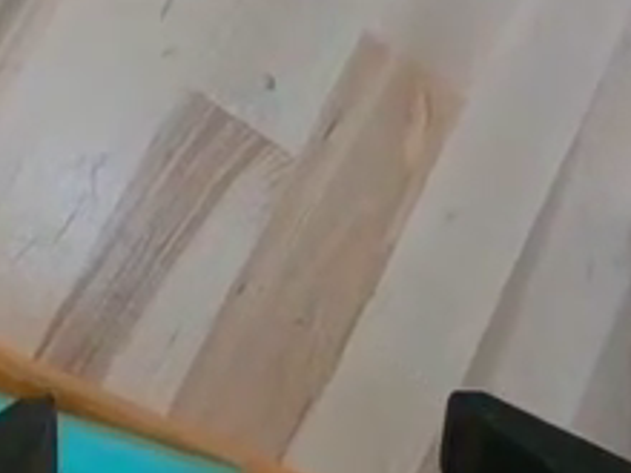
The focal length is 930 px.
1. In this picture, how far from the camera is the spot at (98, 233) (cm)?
Approx. 26.8 centimetres
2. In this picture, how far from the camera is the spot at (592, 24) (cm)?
Approx. 34.7 centimetres
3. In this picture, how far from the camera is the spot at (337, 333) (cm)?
Approx. 30.1 centimetres
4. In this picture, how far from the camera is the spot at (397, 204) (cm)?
Approx. 31.1 centimetres
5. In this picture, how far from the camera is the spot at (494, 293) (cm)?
Approx. 32.7 centimetres
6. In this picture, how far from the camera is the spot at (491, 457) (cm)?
Approx. 9.5 centimetres
